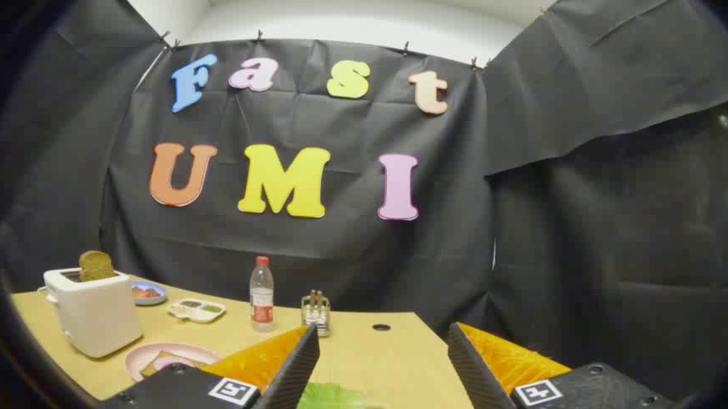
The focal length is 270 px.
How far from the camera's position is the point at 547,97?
2.327 ft

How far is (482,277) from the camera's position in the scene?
3.236 ft

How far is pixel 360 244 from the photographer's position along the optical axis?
1036mm

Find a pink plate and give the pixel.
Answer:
(143, 358)

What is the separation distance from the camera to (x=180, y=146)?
0.98m

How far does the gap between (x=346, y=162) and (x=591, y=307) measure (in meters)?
1.05

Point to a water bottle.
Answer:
(261, 294)

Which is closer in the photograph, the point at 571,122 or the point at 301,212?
the point at 571,122

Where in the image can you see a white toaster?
(93, 311)

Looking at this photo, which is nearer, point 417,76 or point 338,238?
point 338,238

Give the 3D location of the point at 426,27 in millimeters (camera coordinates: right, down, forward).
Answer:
(383, -1398, 1425)

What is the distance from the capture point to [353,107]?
112.7 centimetres

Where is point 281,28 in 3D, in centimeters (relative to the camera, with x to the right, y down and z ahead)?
(-51.2, -114.1, 116.9)

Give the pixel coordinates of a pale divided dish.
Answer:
(196, 310)

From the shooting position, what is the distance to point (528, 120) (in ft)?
2.70

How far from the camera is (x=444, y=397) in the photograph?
0.32 metres

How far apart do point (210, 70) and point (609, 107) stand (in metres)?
1.66

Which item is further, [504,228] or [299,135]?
[299,135]

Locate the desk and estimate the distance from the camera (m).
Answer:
(395, 369), 0.436 m

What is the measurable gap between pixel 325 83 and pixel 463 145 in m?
0.71

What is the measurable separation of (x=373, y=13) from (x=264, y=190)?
5.154 feet

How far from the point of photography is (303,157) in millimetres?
1071

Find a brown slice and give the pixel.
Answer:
(96, 266)
